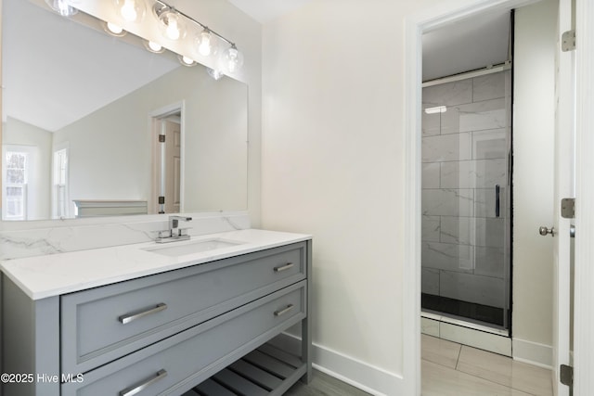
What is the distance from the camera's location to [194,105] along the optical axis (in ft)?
5.85

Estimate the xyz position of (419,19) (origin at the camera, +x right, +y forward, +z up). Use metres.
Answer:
(0.64, 1.49, 0.94)

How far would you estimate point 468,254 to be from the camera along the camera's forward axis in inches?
111

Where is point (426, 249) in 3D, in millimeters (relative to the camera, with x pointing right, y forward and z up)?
(1388, 3059, -547)

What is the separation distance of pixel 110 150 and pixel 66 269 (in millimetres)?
708

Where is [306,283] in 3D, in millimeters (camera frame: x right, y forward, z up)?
(57, 1670, -500)

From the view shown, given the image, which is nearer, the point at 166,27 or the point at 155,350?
the point at 155,350

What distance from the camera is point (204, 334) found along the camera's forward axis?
1116 millimetres

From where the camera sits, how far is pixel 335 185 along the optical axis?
1.82 meters

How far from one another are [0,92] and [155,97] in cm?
63

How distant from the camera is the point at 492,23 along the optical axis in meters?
2.02

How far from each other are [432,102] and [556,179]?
1824 mm

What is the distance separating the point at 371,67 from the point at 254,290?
1.39 meters

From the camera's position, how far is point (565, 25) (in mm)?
1209

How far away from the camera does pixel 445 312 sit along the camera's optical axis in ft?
7.96

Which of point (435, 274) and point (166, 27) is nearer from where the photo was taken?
point (166, 27)

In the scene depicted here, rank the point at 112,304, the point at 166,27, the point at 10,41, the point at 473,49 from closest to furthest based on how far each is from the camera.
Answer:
the point at 112,304 → the point at 10,41 → the point at 166,27 → the point at 473,49

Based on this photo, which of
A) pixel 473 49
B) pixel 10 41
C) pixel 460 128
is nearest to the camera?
pixel 10 41

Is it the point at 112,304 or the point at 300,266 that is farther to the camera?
the point at 300,266

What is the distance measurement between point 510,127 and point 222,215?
83.5 inches

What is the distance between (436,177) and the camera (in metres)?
3.01

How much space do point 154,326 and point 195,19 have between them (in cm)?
173

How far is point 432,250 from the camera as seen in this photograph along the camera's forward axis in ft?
9.94
